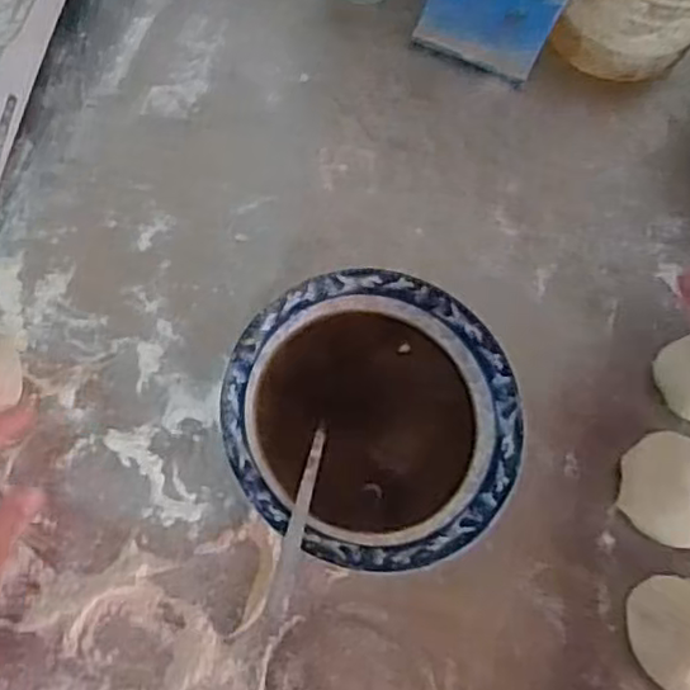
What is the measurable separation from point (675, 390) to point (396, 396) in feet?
0.63

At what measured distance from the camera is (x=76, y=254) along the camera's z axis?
21.32 inches

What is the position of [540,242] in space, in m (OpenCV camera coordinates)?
(0.141, -0.077, 0.596)

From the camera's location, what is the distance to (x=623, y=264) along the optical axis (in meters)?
0.60

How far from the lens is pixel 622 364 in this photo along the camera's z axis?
0.58m

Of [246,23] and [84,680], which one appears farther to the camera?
[246,23]

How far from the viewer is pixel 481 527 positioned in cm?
47.8

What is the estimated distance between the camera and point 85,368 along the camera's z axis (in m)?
0.52

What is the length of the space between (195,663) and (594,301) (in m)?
0.36

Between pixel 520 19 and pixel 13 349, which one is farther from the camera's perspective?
pixel 520 19

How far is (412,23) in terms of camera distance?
0.64 metres

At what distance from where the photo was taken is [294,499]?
476 millimetres

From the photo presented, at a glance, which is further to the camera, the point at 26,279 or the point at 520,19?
the point at 520,19

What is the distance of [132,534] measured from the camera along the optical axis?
0.50 metres

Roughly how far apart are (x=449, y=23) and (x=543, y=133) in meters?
0.11

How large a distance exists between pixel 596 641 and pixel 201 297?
1.069ft

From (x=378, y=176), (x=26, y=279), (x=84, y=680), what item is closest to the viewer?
(x=84, y=680)

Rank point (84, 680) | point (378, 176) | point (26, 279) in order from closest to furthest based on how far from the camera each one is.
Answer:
point (84, 680)
point (26, 279)
point (378, 176)

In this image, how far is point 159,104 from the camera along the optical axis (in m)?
0.58

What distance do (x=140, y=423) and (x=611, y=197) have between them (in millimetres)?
379

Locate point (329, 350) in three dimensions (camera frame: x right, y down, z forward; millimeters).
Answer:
(-11, 2, 520)

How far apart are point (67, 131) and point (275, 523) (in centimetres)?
32.5

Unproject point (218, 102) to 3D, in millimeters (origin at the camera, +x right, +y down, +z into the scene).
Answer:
(-97, -187, 588)
